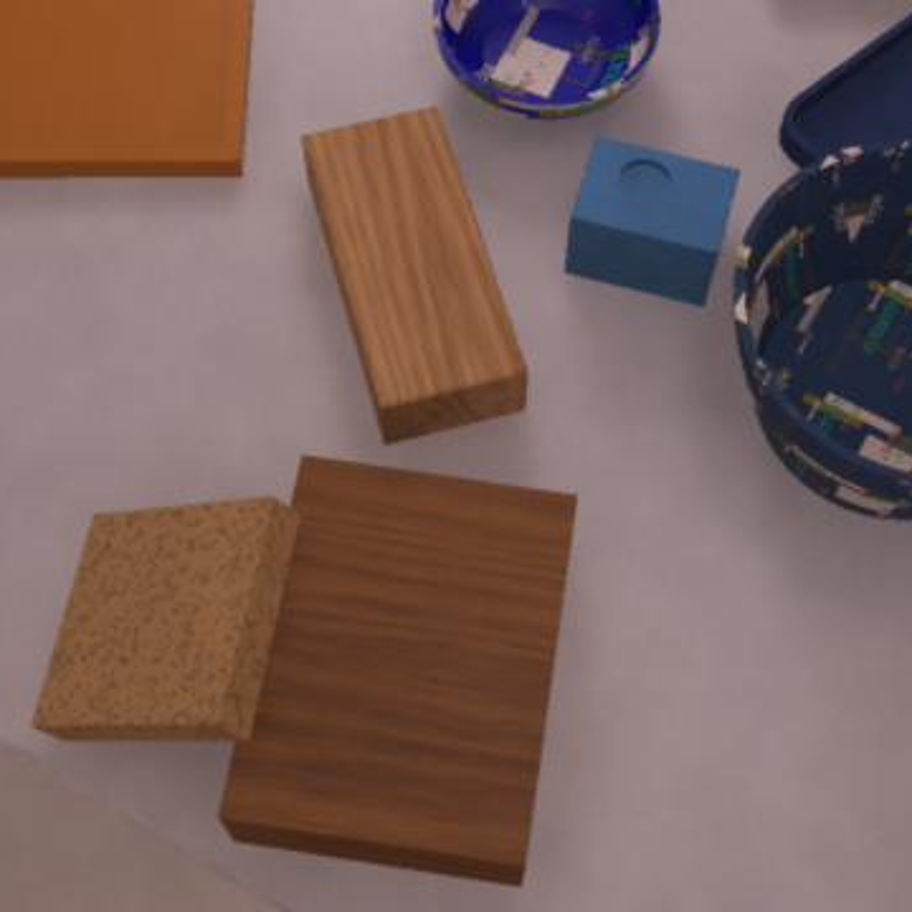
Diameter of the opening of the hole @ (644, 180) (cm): 2.2
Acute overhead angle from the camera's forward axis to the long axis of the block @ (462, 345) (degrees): 15
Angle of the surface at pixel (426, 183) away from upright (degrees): 90
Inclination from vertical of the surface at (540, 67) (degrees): 90
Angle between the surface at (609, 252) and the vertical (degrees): 0
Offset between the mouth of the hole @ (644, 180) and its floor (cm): 0.4
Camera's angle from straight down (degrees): 26
